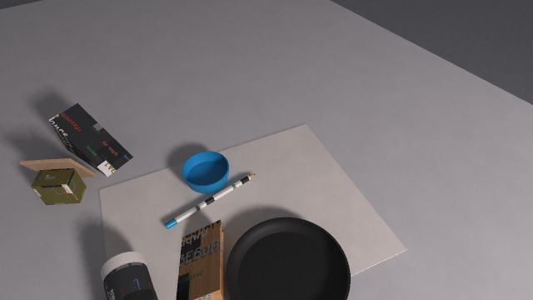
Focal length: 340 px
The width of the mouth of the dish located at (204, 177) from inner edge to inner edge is 68 mm.
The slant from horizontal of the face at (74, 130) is 32°.
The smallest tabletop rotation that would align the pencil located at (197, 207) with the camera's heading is 54°.
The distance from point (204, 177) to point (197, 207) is 60 mm.
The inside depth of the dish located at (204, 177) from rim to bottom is 18 mm.
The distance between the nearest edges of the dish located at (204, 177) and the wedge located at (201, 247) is 66 mm.
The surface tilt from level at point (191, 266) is 32°.
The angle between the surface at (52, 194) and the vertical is 0°.
